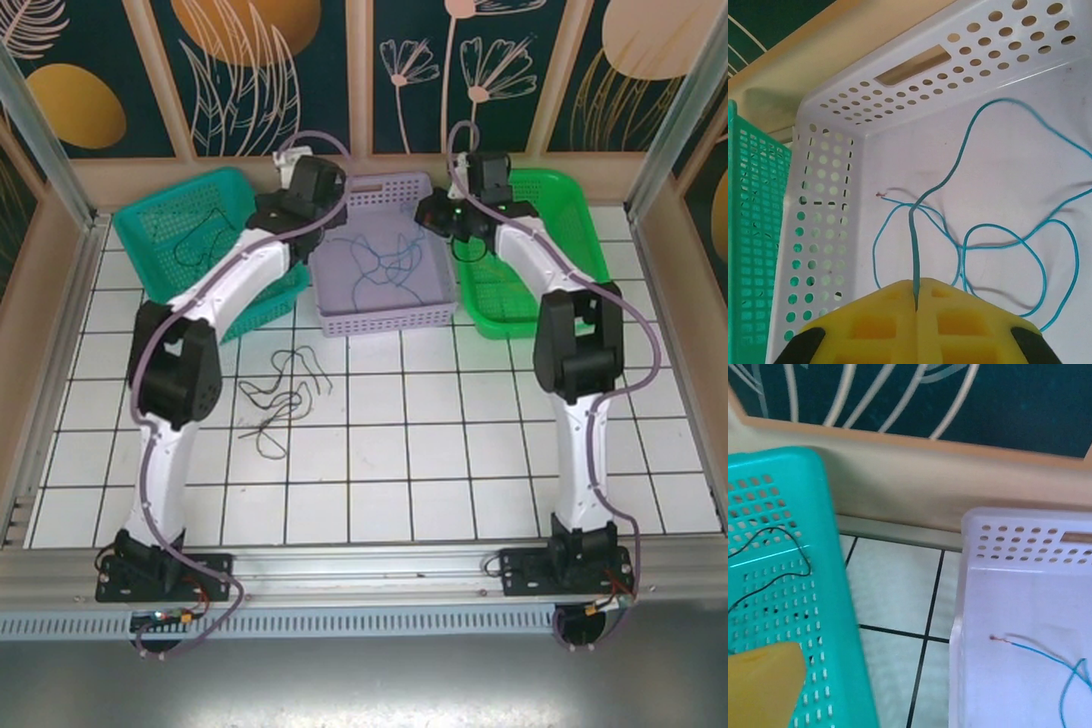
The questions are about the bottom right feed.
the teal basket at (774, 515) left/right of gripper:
left
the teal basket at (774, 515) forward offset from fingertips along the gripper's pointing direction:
21 cm
